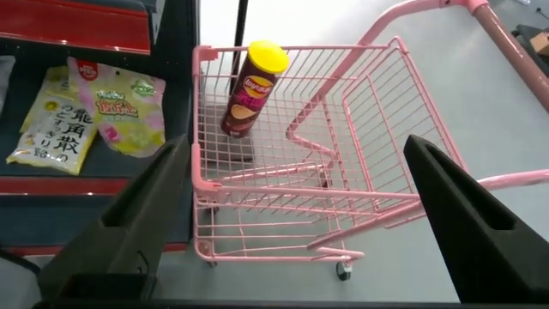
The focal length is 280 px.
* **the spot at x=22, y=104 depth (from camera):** 62.9 centimetres
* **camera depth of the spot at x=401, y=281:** 117.7 centimetres
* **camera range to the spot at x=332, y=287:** 109.4 centimetres
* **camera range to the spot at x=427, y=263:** 124.6 centimetres
